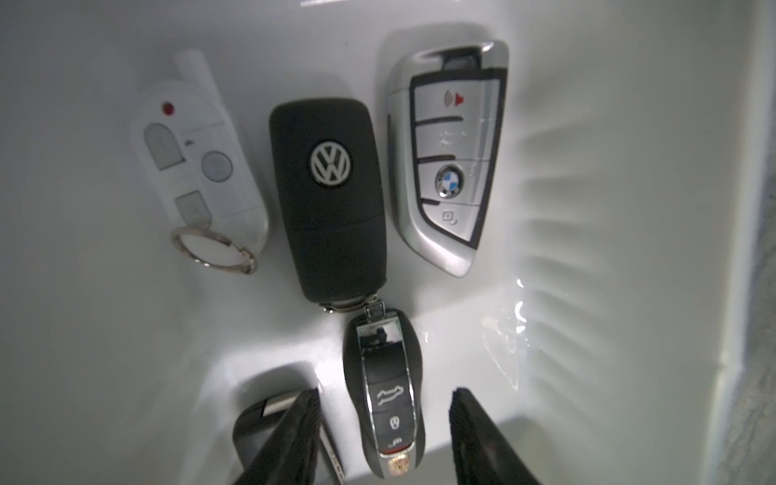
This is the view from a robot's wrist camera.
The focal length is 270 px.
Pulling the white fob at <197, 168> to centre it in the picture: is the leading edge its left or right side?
right
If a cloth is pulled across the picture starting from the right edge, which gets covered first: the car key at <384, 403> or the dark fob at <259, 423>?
the car key
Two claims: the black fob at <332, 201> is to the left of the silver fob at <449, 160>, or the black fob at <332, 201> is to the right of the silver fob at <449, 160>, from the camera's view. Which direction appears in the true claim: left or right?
left
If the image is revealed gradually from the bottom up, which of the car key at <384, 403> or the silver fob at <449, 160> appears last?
the silver fob
